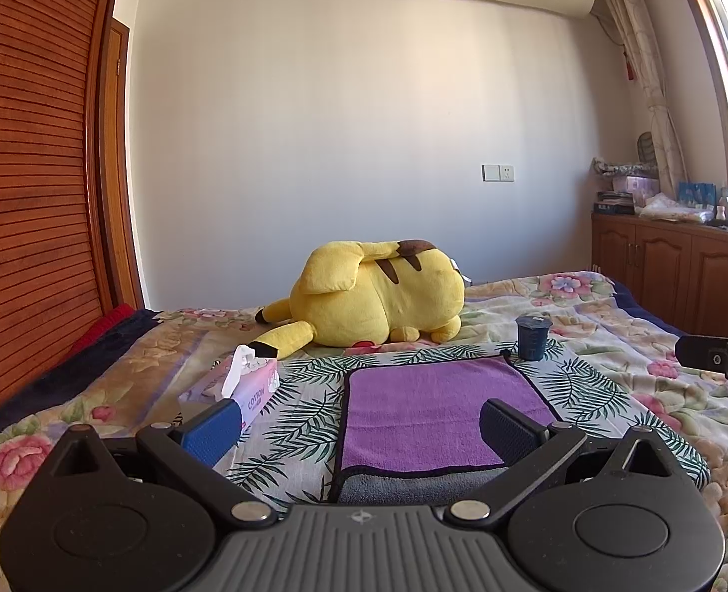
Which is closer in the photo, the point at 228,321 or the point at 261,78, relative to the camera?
the point at 228,321

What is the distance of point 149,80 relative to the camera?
1.525 meters

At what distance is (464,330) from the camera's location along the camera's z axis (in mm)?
836

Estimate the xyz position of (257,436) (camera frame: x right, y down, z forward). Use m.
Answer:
(-0.140, 0.182, 0.448)

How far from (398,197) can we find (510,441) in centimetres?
172.8

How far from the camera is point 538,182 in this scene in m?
1.731

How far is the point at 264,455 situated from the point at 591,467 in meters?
0.401

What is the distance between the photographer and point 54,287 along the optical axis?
0.612 m

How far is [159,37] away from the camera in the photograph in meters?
1.462

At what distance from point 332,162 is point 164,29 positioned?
1.326m

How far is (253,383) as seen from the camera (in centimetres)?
48.6

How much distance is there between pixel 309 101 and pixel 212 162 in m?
0.566

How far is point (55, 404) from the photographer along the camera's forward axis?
17.30 inches

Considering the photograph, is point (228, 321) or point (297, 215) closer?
point (228, 321)

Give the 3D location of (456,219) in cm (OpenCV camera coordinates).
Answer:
(45.6, -38.1, 177.9)

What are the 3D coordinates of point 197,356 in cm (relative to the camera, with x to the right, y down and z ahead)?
(-35.3, 12.5, 72.5)

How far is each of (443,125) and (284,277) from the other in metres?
1.096

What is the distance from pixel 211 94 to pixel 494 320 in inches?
66.98

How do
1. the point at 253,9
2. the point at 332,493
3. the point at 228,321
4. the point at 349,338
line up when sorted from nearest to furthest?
the point at 332,493
the point at 349,338
the point at 228,321
the point at 253,9

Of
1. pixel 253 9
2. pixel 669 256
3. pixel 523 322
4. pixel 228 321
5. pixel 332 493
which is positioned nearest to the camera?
pixel 332 493

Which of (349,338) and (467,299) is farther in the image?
(467,299)

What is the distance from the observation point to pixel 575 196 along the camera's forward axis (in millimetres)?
1743

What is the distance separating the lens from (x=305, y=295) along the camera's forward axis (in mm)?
763
